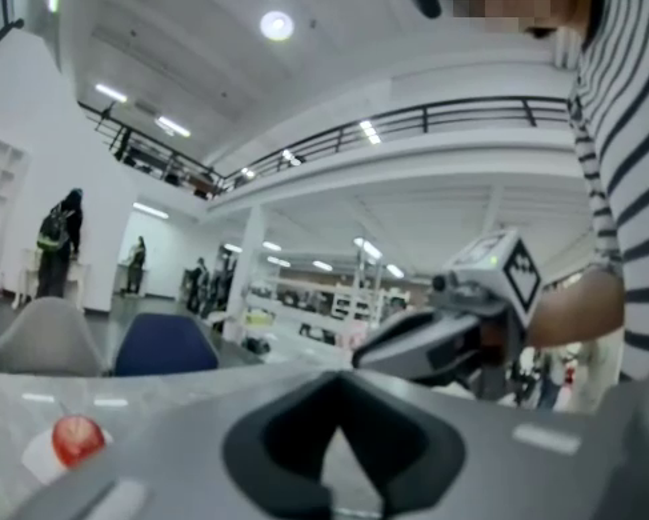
> How far into the scene is the surface at (159, 272), counting from the camera, in meters? Leave out the unit.
4.55
> Distance from camera to the surface at (233, 167): does it exceed 3.9 m? True or false?
true
> Which one is closer up, the surface at (177, 135) or the surface at (377, 232)?
surface at (377, 232)
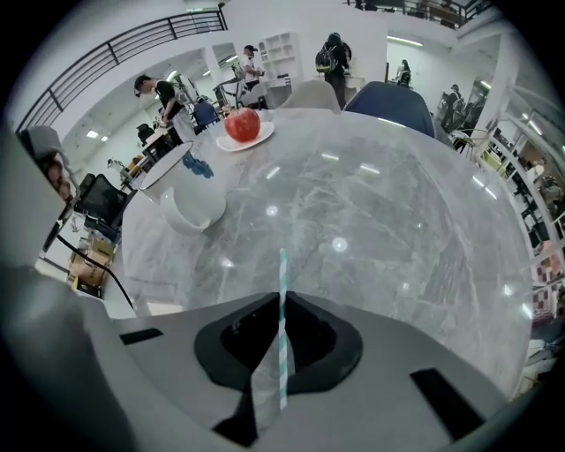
> How far into the scene is the surface at (365, 122), counting from the camera, in meters? Leave out the unit.
0.26
> Distance from camera to the surface at (305, 263): does it exceed 0.21 m? True or false?
false
> Which one is closer up, the surface at (296, 150) or the surface at (290, 238)?
surface at (290, 238)
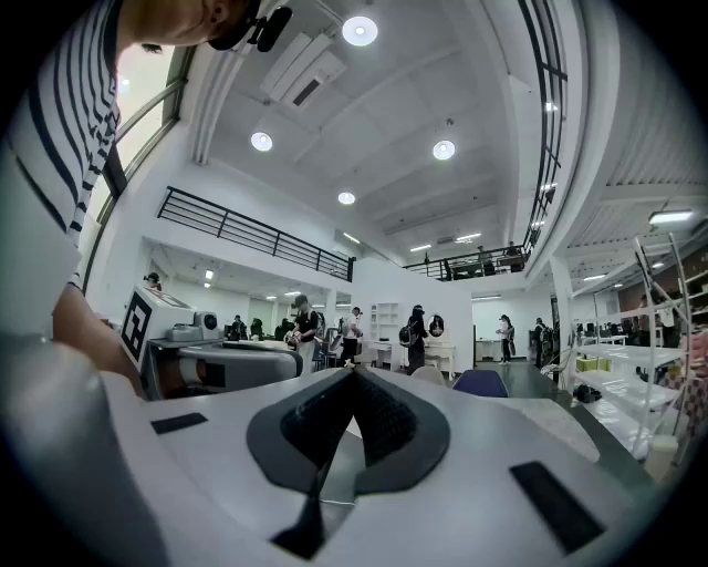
> How far into the scene is the surface at (382, 253), counting from the camera, in meters? Leave out the unit.
7.41
> Distance from camera to the surface at (355, 288): does it exceed 9.3 m? True or false?
false
> Which one is closer up, the surface at (401, 288) or the surface at (316, 389)?
surface at (316, 389)
